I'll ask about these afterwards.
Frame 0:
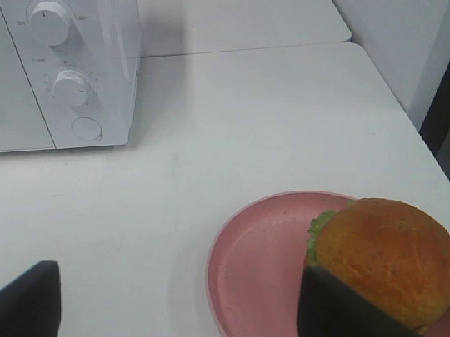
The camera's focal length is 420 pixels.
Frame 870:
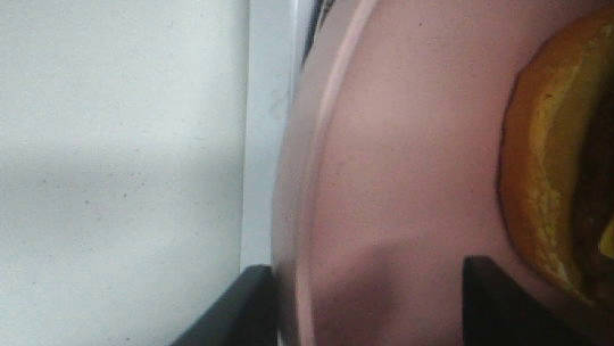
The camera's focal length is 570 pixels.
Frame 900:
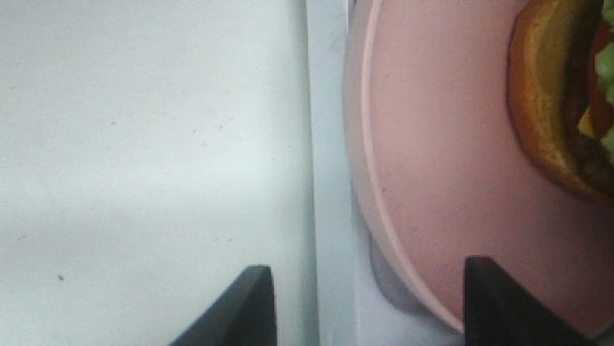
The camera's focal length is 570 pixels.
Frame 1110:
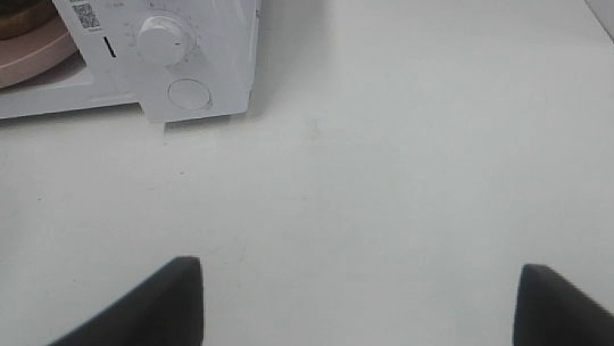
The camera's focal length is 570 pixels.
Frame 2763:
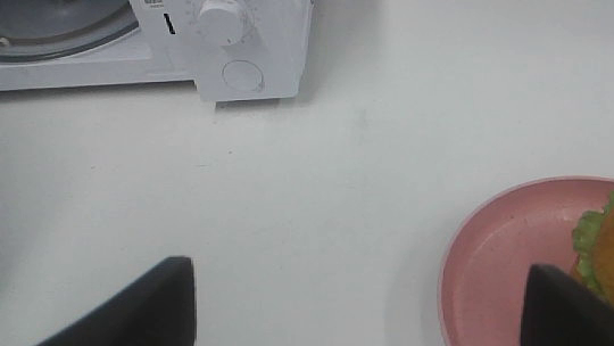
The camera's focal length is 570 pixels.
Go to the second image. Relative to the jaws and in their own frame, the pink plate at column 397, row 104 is 0.9 cm right, 3.1 cm up and 4.3 cm forward.
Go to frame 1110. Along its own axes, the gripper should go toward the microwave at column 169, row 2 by 14.0 cm left and 2.4 cm up.
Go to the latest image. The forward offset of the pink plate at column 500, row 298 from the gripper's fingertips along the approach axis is 21.5 cm.
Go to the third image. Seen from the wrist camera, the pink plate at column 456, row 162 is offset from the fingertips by 3.9 cm right.
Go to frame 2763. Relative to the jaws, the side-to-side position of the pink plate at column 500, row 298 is 9.4 cm right.
